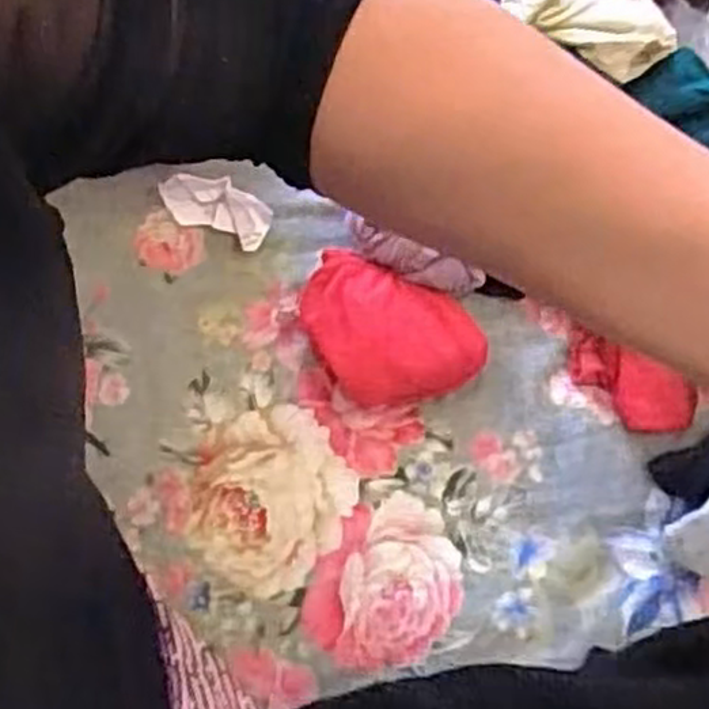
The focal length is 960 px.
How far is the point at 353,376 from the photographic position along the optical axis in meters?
0.577

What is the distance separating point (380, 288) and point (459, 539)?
0.487ft

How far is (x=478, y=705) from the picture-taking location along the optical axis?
0.403 meters

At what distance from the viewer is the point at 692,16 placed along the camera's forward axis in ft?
2.372

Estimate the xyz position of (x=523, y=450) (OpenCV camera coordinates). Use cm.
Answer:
(9.5, 5.3, 58.9)

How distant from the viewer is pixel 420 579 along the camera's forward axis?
1.838ft

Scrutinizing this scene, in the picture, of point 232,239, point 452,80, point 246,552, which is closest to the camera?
point 452,80

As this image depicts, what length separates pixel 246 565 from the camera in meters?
0.565

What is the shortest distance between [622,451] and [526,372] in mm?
68

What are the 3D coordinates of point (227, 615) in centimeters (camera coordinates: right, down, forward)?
(-7.3, 14.5, 56.1)

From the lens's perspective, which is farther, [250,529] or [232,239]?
[232,239]

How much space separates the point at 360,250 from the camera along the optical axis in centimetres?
62.1

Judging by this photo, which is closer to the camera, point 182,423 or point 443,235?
point 443,235

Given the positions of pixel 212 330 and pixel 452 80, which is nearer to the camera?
pixel 452 80

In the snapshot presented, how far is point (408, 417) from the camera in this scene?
589 mm

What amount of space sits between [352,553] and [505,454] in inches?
4.17

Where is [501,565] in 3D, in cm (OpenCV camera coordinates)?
(7.8, 11.2, 56.5)

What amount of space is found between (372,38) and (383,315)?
11.28 inches

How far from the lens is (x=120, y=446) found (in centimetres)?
57.7

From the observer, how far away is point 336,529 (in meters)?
0.568

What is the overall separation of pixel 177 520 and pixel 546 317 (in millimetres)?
258

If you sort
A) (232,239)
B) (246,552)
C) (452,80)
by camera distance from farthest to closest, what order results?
(232,239)
(246,552)
(452,80)

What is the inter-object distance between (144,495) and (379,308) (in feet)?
0.579
